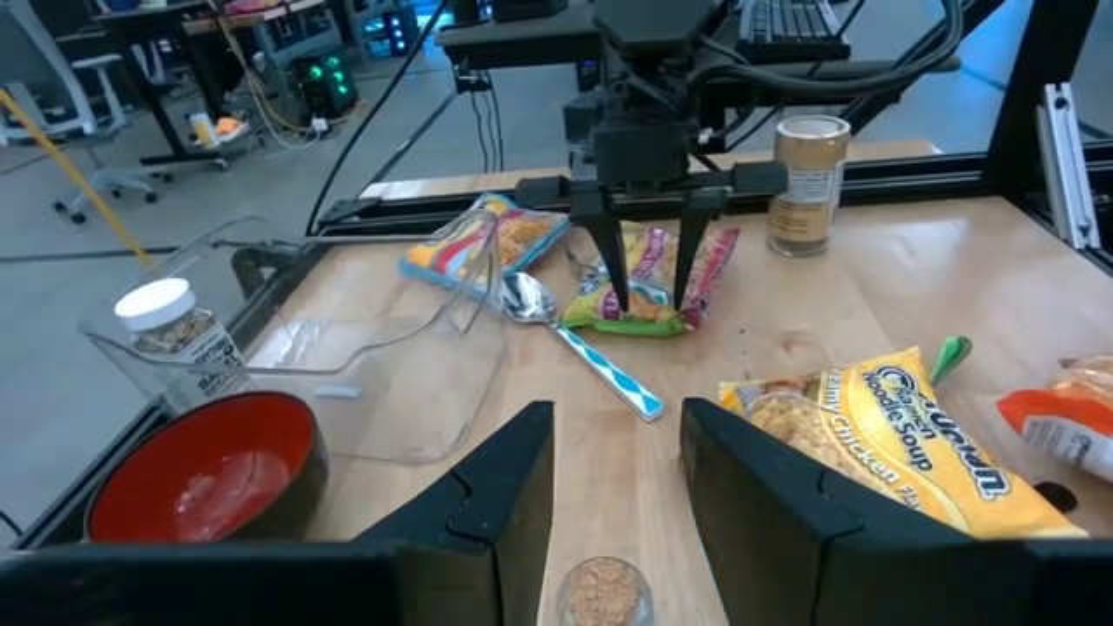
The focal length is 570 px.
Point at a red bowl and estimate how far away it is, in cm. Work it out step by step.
Pixel: (221, 479)
Edges: (111, 471), (325, 463)
Span in the image = sqrt((325 - 111)^2 + (471 - 463)^2) = 214 px
Actual span: about 11.5 cm
Distance = focal length * actual span / span in the image = 570 * 11.5 / 214 = 30.6 cm
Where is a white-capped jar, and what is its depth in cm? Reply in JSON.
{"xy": [179, 336], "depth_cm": 36.5}
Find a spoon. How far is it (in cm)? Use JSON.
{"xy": [527, 298], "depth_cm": 47.9}
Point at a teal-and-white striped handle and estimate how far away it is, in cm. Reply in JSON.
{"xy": [632, 390], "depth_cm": 38.1}
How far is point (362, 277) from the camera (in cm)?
57.6
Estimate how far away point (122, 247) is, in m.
2.828
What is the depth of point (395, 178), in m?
3.152
